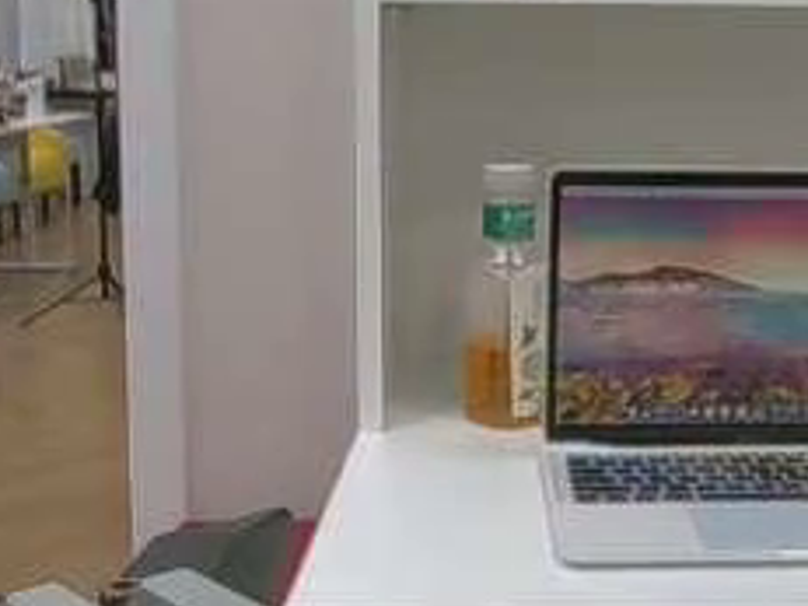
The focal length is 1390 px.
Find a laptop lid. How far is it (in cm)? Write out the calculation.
Position in the image: (767, 306)
Opposite edges: (762, 173), (762, 439)
Apparent size = 439 − 173 = 266 px
Actual size ≈ 18.9 cm
Depth = focal length × actual size ÷ apparent size = 1390 × 18.9 ÷ 266 = 98.8 cm
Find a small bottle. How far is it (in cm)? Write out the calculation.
Position in the image: (505, 338)
Opposite edges: (503, 166), (503, 425)
Apparent size = 425 − 166 = 259 px
Actual size ≈ 19.2 cm
Depth = focal length × actual size ÷ apparent size = 1390 × 19.2 ÷ 259 = 103.0 cm
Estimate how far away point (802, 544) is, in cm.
78.0
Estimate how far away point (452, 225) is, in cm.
122.6
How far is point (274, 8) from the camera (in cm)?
120.9
